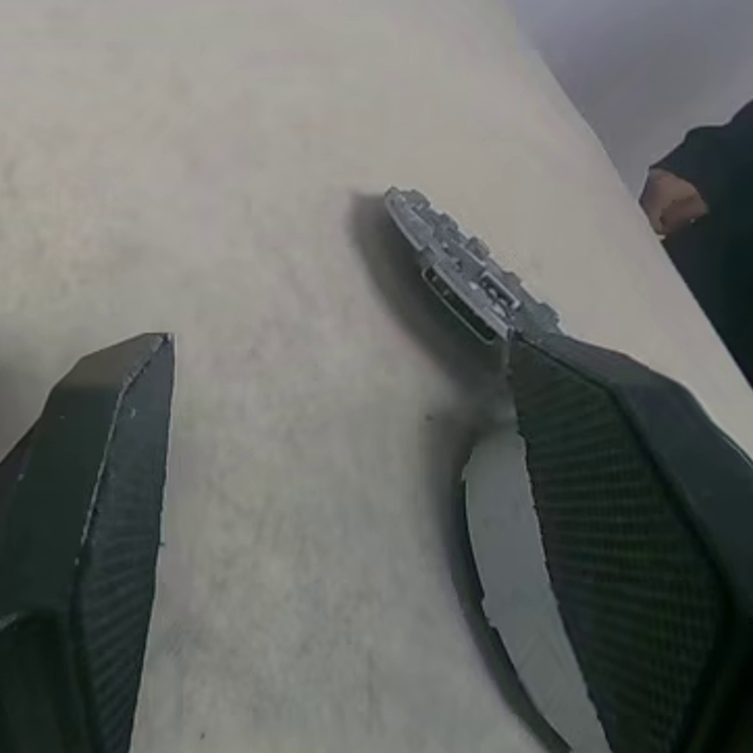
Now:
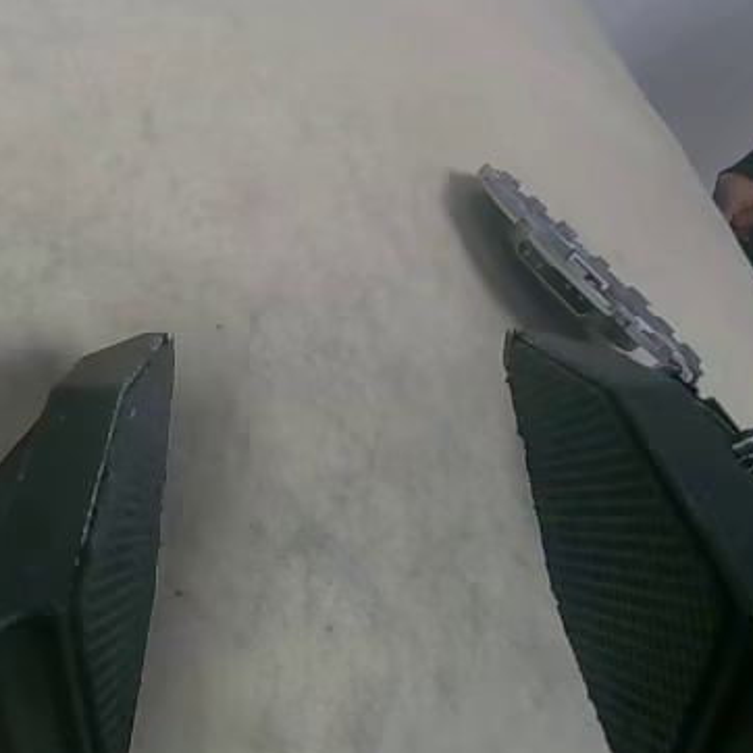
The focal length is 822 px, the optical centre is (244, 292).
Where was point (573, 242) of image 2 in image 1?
[484, 259]
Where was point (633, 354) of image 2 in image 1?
hidden
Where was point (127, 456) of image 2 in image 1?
on the gripper
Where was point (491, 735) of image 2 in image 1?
out of view
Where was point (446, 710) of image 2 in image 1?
out of view
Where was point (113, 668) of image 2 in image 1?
on the gripper
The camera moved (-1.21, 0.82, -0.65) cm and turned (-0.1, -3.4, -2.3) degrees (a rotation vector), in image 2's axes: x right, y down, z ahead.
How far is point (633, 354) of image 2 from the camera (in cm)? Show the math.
Match in image 1: hidden, so can't triangulate
Estimated depth ≈ 19.6 cm
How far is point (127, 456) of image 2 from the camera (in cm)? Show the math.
Match in image 1: it moves with the camera, so can't triangulate
Estimated depth ≈ 8.9 cm
